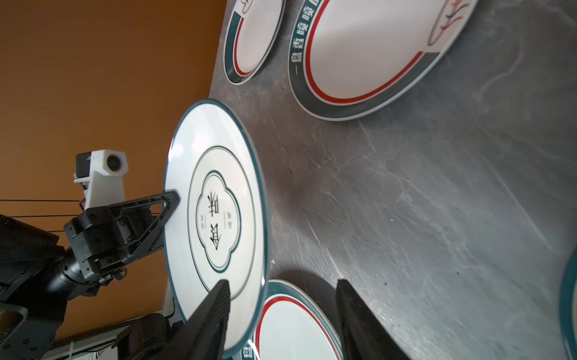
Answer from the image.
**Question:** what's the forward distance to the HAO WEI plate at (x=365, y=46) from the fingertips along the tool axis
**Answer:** approximately 20.0 centimeters

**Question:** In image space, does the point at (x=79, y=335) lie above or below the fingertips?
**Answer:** below

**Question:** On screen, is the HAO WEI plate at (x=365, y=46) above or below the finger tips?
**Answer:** above

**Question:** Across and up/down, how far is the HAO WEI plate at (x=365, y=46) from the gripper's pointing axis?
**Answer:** right: 9.7 centimeters, then up: 10.5 centimeters

